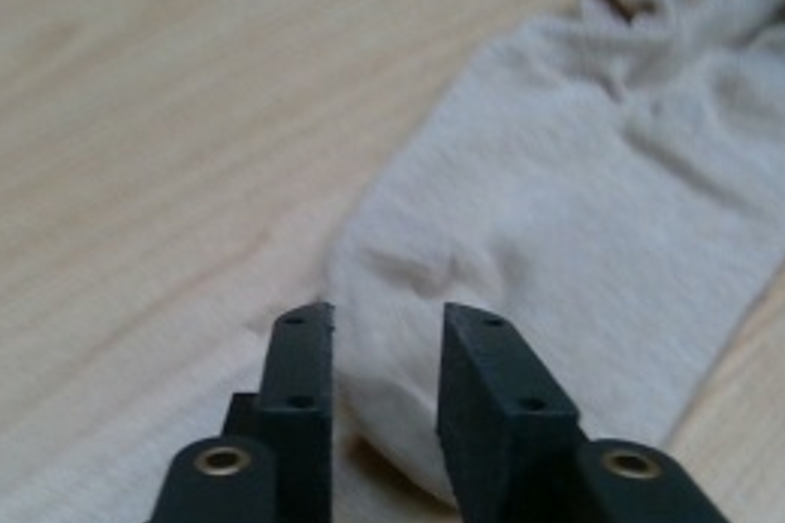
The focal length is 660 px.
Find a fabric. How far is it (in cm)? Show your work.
Position in the image: (593, 201)
Edge pixels: (436, 112), (739, 316)
Span in pixels = sqrt((739 - 436)**2 + (316 - 112)**2) = 365 px
Actual span ~ 8.1 cm
Distance from the camera = focal length * actual span / span in pixels = 660 * 8.1 / 365 = 14.6 cm
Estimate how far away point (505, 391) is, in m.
0.075
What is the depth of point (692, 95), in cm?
16.6
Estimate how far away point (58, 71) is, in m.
0.173
